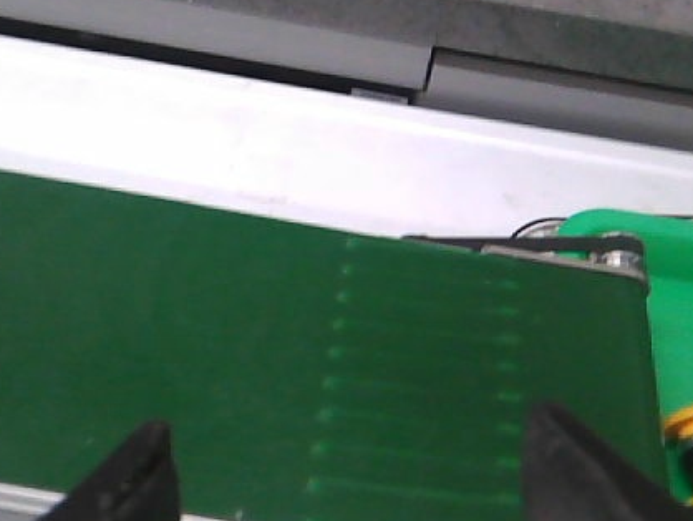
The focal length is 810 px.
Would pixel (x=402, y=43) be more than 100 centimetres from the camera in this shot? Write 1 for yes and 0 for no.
0
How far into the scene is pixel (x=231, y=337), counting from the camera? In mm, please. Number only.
338
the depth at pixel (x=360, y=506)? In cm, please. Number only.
30.0
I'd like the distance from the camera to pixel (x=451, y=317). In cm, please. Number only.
35.6
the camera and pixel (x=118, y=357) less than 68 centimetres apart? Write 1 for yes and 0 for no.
1
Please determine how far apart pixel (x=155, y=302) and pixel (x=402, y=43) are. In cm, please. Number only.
26.0
